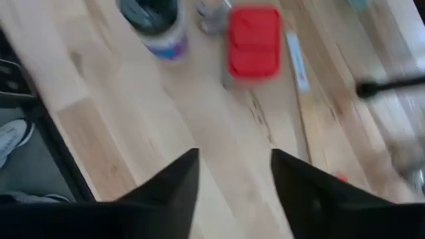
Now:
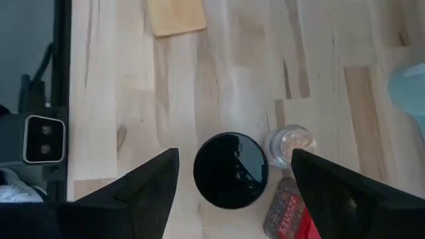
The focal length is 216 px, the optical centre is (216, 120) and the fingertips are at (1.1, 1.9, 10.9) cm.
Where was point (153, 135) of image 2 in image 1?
[106, 53]
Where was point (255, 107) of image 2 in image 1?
out of view
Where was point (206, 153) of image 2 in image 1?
out of view
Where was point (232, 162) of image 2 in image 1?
out of view
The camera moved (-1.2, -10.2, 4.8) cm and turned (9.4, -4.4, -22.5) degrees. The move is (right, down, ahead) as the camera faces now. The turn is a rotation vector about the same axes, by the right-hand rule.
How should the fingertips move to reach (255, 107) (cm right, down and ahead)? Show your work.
Match in image 1: out of view, so can't triangulate
Depth by eye ≈ 24.4 cm
Right of the camera = (x − centre x) × depth / focal length = (255 − 216) × 24.4 / 216 = 4.4 cm
Down from the camera = (y − centre y) × depth / focal length = (107 − 120) × 24.4 / 216 = -1.5 cm
From the fingertips = (right, down, depth) − fingertips = (4.4, -1.5, 24.4) − (1.1, 1.9, 10.9) = (3.3, -3.4, 13.5) cm
Would closing now pinch that exact spot? no
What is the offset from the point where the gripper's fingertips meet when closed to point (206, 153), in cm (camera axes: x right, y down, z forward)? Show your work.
Match in image 1: out of view, so can't triangulate
Depth by eye ≈ 12.4 cm
Right of the camera = (x − centre x) × depth / focal length = (206 − 216) × 12.4 / 216 = -0.6 cm
Down from the camera = (y − centre y) × depth / focal length = (153 − 120) × 12.4 / 216 = 1.9 cm
From the fingertips = (right, down, depth) − fingertips = (-0.6, 1.9, 12.4) − (1.1, 1.9, 10.9) = (-1.7, 0.0, 1.5) cm
Would closing now pinch that exact spot? maybe
